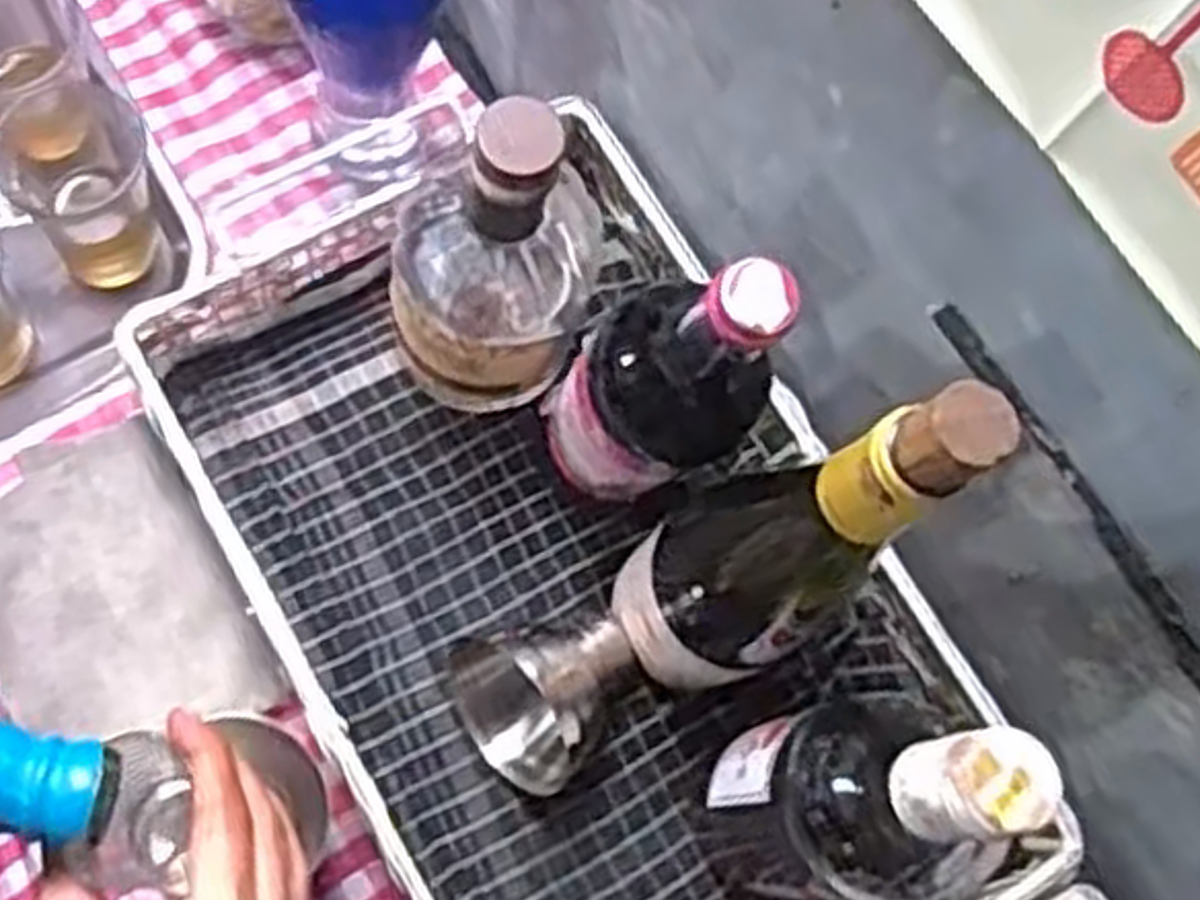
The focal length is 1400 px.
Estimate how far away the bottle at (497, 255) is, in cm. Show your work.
Endpoints: (539, 98), (455, 409)
Physical span ≈ 14.2 cm
Span in pixels = √((539 - 455)² + (409 - 98)²) = 322 px
Distance = focal length × physical span / span in pixels = 1400 × 14.2 / 322 = 61.7 cm
